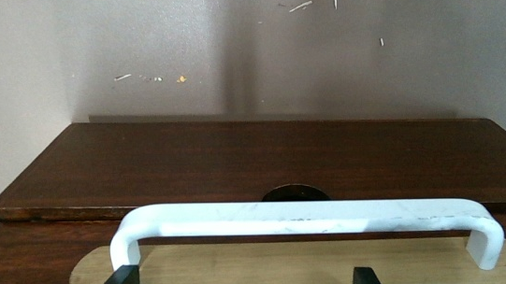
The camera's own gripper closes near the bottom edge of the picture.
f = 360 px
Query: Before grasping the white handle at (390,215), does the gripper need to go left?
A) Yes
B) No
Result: B
